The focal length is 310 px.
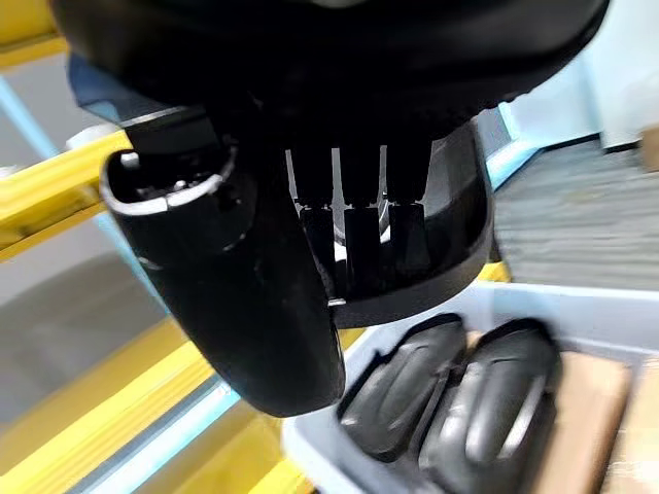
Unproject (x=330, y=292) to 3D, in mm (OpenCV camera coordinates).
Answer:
(0, 11, 92)

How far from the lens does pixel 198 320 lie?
6.1 centimetres

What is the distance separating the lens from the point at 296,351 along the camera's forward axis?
70mm

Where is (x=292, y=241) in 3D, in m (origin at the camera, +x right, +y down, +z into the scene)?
(-0.008, -0.003, 0.065)

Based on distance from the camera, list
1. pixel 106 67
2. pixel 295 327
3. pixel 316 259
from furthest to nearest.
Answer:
pixel 316 259 > pixel 295 327 > pixel 106 67

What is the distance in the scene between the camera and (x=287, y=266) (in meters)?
0.064

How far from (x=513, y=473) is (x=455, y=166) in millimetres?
387

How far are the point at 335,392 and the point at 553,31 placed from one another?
0.280ft

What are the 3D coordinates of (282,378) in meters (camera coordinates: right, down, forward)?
(-0.011, 0.029, 0.072)

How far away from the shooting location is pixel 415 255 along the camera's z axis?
0.093m

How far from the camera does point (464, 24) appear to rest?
0.044 metres

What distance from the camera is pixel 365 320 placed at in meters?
0.090

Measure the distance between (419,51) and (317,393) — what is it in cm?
7.4

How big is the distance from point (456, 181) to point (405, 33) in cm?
9.8

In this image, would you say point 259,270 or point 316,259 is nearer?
point 259,270

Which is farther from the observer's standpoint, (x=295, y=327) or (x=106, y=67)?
(x=295, y=327)

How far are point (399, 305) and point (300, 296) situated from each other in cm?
3.5

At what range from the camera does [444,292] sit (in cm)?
9.3

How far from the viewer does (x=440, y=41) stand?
4.6 cm

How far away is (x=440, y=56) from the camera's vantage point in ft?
0.157

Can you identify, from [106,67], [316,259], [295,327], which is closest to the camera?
[106,67]

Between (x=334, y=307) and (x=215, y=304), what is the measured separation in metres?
0.036

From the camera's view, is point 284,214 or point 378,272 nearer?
point 284,214
